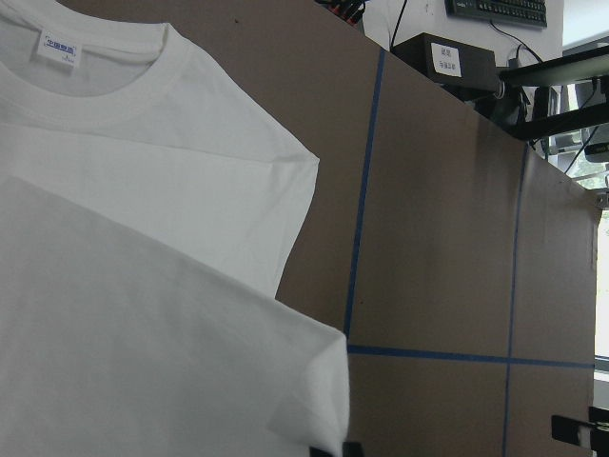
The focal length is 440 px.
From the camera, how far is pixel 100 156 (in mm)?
370

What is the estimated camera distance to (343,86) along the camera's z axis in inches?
21.70

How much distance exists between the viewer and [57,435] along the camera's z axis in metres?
0.245

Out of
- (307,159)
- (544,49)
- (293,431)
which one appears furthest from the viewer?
(544,49)

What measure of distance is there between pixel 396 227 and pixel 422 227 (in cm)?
6.0

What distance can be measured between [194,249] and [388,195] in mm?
289

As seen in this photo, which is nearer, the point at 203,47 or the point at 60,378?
the point at 60,378

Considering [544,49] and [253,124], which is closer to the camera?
[253,124]

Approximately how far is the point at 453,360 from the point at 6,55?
65.4 cm

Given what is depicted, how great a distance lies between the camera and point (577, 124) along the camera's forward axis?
843mm

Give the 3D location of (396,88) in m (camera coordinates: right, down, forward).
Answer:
(0.127, -0.199, 0.616)

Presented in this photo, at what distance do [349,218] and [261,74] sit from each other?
197 millimetres

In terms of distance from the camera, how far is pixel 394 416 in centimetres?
58.4

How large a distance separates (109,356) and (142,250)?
0.072m

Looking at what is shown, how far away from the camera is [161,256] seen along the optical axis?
0.294 metres

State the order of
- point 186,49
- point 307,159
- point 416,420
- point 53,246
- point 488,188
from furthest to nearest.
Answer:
point 488,188 > point 416,420 > point 307,159 > point 186,49 > point 53,246

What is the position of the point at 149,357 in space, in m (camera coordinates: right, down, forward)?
(-0.090, 0.073, 0.256)

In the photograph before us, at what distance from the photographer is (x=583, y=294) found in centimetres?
100.2

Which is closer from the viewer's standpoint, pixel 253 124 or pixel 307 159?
pixel 253 124

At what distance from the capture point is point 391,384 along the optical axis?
584 millimetres

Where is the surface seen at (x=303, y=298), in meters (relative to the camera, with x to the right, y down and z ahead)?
(-0.002, 0.076, 0.497)

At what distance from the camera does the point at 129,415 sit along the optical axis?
24.6 cm

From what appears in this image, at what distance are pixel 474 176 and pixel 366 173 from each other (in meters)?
0.258
